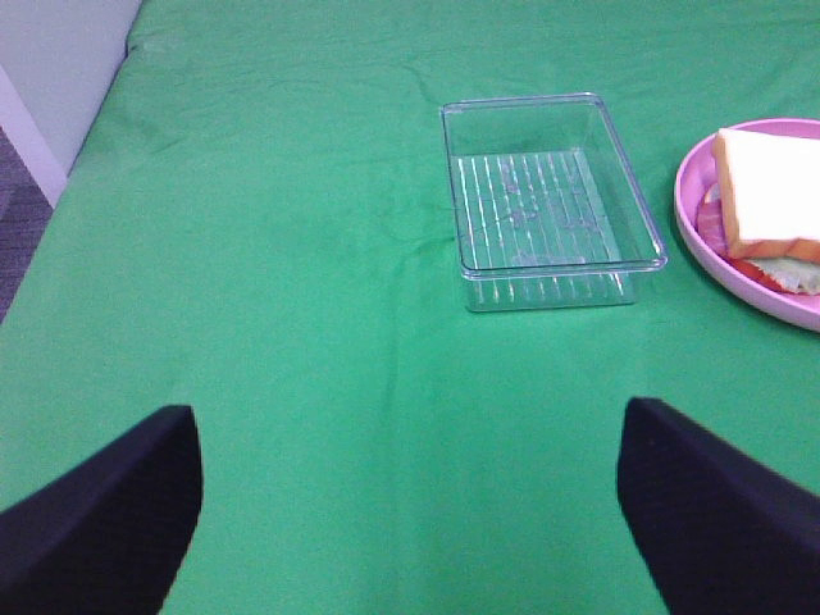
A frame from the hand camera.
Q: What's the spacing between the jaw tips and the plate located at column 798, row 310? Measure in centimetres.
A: 37.7 cm in a straight line.
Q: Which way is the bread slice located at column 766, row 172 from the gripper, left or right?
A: It's right for the bread slice located at column 766, row 172.
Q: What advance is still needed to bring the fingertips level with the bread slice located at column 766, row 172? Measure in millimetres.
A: About 339 mm along the axis.
